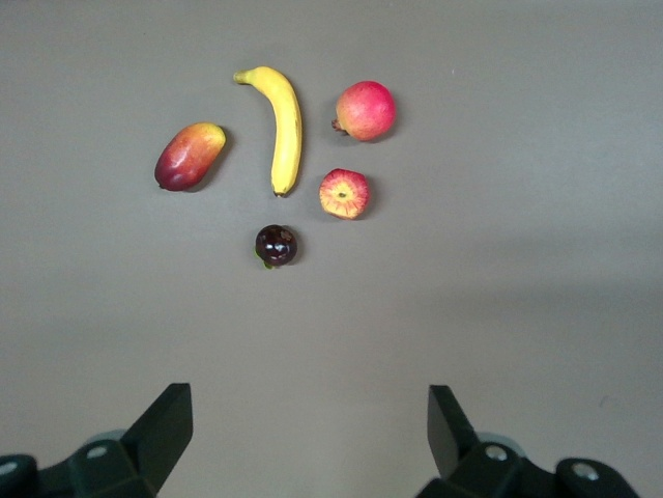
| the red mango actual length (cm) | 11.8 |
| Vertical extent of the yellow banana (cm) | 3.6 |
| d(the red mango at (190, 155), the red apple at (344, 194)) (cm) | 22.9 |
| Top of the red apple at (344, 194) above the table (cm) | 6.3 |
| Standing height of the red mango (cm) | 5.1 |
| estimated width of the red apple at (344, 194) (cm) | 6.7 |
